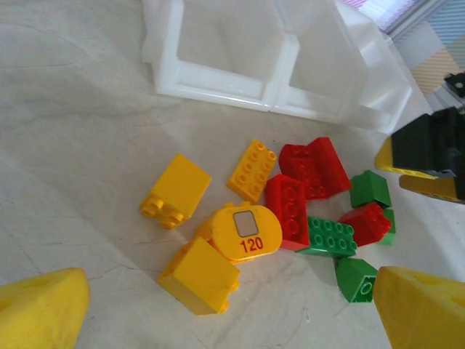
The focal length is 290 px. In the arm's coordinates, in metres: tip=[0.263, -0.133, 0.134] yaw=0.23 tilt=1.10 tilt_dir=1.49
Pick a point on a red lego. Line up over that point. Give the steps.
Red lego: pixel (285, 194)
Where the gripper would land: (134, 316)
Offset right in the image ≈ 0.114 m
Offset up in the image ≈ 0.105 m
Image right, in the arm's axes = (cos(yaw), sin(yaw)) = (cos(0.23), sin(0.23)) = (0.974, 0.228)
Image up, in the arm's axes = (-sin(yaw), cos(yaw)) = (-0.228, 0.974)
Move = offset right * image right + offset up * image up = 0.114 * (0.974, 0.228) + 0.105 * (-0.228, 0.974) = (0.087, 0.128) m
New position = tip + move = (0.263, -0.133) + (0.087, 0.128) = (0.350, -0.005) m
Length of the move = sqrt(0.087^2 + 0.128^2) = 0.155 m
Lined up to begin with (within 0.02 m)? 0.155 >= 0.02, so no
